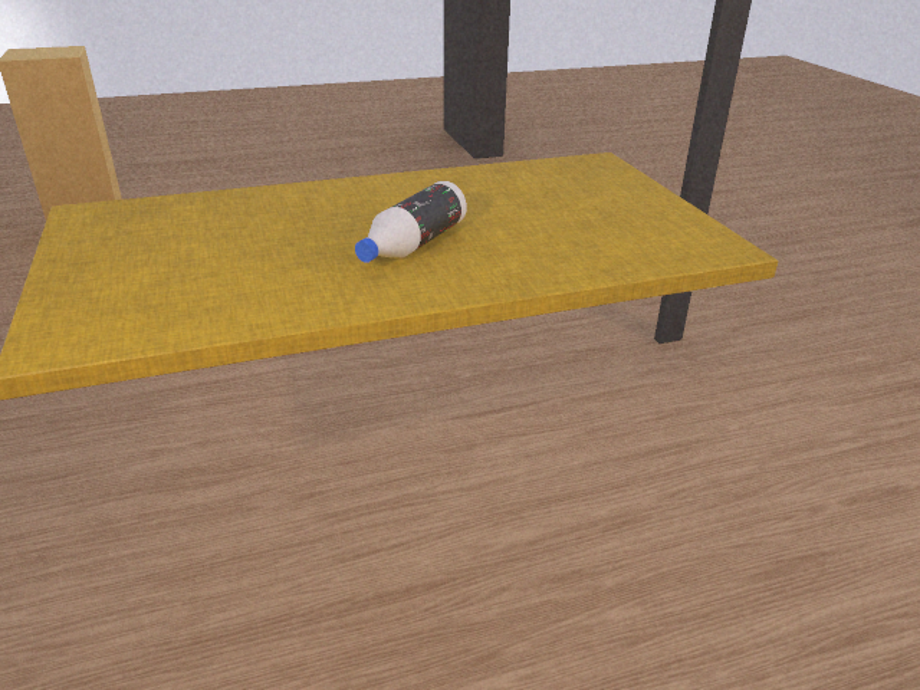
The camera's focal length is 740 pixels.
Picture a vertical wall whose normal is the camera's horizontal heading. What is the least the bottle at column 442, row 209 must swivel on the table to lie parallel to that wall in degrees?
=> 59
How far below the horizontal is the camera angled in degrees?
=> 33
